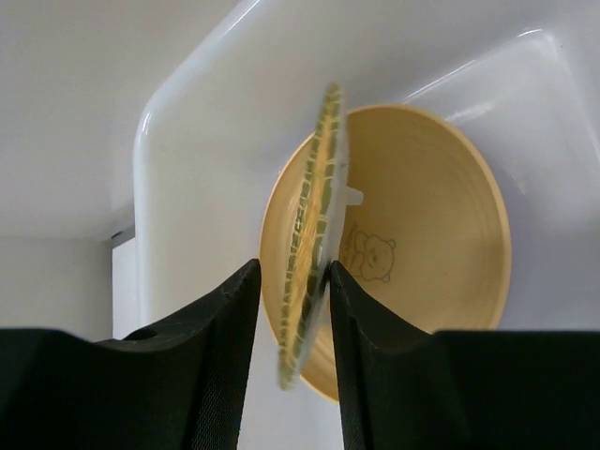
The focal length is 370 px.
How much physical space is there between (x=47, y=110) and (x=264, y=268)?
0.699ft

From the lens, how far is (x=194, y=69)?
240mm

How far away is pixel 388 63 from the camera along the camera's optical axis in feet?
0.794

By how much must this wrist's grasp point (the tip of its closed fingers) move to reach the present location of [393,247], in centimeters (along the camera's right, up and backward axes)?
(6.0, 0.3, -8.4)

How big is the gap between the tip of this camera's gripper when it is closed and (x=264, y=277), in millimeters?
159

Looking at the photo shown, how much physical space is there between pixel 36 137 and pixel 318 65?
0.260m

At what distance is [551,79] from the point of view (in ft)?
0.685

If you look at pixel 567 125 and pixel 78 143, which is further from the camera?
pixel 78 143

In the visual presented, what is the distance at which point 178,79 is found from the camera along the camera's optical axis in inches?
9.85

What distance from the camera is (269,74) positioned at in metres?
0.243

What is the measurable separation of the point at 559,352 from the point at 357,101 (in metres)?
0.262

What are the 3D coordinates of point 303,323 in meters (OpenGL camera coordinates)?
(-0.002, -0.038, -0.136)

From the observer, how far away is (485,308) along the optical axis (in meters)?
0.180

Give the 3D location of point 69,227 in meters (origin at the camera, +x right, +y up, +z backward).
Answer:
(-0.368, -0.008, -0.562)

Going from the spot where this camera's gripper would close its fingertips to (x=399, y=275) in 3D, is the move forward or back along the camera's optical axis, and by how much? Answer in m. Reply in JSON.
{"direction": "forward", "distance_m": 0.077}

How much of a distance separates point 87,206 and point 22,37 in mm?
311

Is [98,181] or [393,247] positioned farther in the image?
[98,181]

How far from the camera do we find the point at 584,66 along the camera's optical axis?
19.5cm

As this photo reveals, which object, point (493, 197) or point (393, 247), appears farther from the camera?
point (393, 247)

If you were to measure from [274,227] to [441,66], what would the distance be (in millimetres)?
172

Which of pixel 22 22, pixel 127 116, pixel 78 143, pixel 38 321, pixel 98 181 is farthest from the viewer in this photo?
pixel 38 321

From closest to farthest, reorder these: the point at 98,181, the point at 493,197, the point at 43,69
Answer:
the point at 493,197
the point at 43,69
the point at 98,181

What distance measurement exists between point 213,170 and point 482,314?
228mm

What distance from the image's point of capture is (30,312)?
56.6 centimetres

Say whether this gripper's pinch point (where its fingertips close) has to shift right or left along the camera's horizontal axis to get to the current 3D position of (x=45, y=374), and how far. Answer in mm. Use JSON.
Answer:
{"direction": "left", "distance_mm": 20}

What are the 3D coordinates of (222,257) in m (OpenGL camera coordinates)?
(-0.069, -0.028, -0.298)

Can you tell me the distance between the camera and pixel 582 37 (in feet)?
0.638
